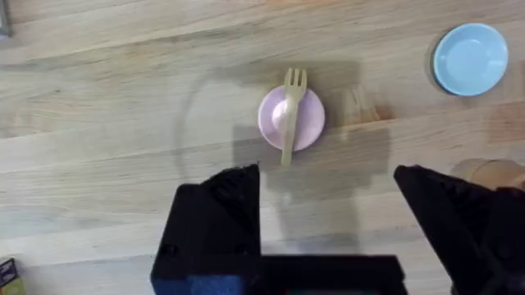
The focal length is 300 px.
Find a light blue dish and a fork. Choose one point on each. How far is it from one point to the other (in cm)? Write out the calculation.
Light blue dish: pixel (471, 54), depth ≈ 34.0 cm
Fork: pixel (296, 79), depth ≈ 34.3 cm
Difference across the image ≈ 20.1 cm
Depth difference = 34.3 − 34.0 = 0.3 cm
Distance = √(difference across the image² + depth difference²) = √(20.1² + 0.3²) = 20.1 cm
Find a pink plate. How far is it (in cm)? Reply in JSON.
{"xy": [272, 109], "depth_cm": 36.2}
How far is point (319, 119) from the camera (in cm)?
35.6
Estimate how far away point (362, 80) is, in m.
0.357
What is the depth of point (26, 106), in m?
0.388
